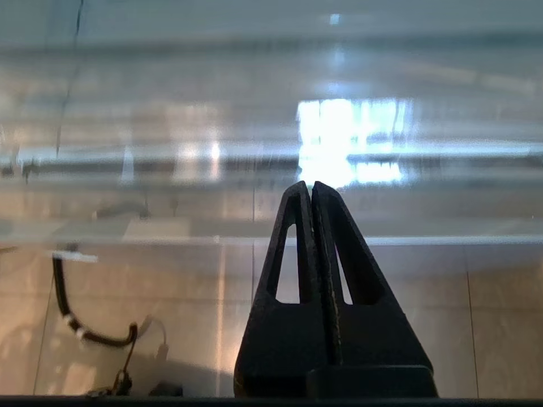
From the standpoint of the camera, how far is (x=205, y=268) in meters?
1.106

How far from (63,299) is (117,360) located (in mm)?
256

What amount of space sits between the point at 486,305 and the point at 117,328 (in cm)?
105.7

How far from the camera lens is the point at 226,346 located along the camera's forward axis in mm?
1044

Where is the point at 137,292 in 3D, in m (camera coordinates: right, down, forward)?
(-0.407, 0.269, 1.110)

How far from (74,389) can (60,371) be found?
0.072 meters

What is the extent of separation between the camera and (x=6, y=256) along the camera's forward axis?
1172mm

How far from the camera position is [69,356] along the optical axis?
3.550 ft

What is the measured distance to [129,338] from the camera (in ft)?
3.532

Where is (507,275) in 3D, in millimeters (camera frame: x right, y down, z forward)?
(662, 203, 1005)

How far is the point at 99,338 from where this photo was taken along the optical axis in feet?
3.555

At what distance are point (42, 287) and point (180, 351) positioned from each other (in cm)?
48.7

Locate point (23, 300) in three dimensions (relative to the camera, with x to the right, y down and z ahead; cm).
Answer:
(-76.8, 30.0, 113.6)

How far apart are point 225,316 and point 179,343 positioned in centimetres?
15.3

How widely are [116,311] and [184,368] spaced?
0.882 feet

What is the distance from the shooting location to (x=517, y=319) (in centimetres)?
97.3

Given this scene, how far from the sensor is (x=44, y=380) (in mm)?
1072

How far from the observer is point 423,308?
101.1cm
